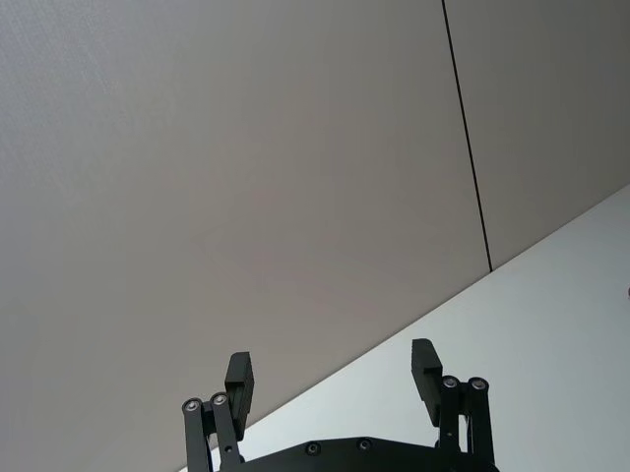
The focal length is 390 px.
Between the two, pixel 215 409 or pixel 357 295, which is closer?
pixel 215 409

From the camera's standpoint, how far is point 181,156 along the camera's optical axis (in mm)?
325

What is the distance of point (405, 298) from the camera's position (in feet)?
1.51

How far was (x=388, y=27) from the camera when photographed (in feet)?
1.34

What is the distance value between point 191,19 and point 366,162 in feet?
0.69

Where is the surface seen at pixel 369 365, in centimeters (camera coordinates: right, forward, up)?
(5.7, 41.9, -14.7)

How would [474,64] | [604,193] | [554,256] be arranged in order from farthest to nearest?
1. [604,193]
2. [554,256]
3. [474,64]

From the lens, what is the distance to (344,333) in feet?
1.39

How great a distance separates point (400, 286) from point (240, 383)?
0.32 metres

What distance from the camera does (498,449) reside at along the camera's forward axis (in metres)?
0.30

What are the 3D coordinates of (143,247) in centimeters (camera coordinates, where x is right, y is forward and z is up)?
(-14.3, 31.9, -1.4)

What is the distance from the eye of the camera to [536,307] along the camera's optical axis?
1.432 ft

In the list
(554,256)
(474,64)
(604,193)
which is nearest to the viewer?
(474,64)

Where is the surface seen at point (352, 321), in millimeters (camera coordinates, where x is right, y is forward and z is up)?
(40, 428, -100)

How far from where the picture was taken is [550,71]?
1.786 feet

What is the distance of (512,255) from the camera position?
0.55 metres

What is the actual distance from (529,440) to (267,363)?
0.762 ft

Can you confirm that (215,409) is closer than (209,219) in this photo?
Yes

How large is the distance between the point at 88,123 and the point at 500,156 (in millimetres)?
475

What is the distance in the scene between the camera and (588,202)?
63.0 centimetres

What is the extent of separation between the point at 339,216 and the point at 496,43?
0.31 m

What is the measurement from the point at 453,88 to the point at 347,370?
34.9 centimetres

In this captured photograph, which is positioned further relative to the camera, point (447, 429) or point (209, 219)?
point (209, 219)
